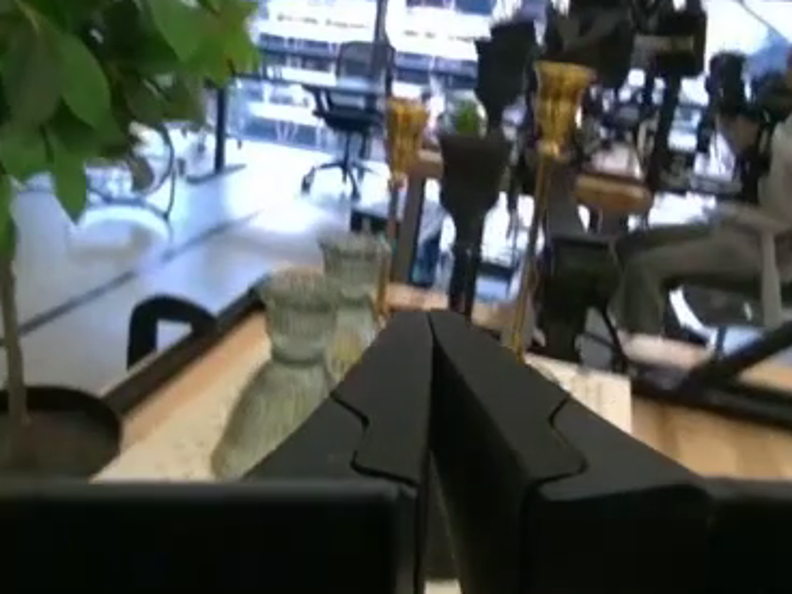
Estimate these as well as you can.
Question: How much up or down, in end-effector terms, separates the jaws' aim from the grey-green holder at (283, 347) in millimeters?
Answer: down: 106

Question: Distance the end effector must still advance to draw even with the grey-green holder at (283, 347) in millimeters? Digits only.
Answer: 183

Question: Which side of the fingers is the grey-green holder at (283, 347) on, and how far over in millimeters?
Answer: left: 49

